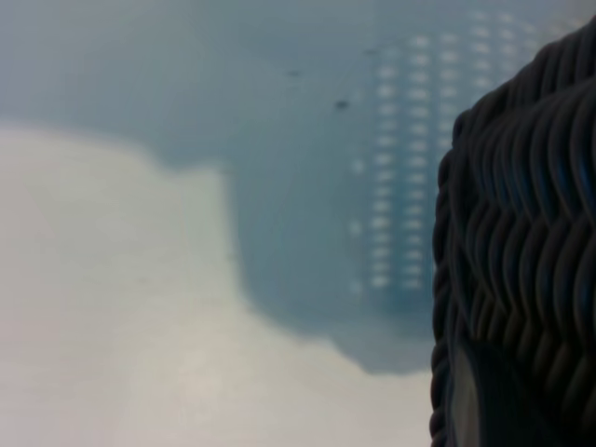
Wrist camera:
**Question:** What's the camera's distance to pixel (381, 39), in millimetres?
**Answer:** 169

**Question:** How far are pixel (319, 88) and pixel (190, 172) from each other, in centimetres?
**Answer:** 5.3

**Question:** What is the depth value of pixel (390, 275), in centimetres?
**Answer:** 18.7

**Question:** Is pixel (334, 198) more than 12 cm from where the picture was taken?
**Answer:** Yes

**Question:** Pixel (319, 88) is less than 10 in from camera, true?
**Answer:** Yes

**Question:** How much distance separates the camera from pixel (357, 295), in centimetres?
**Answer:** 18.6

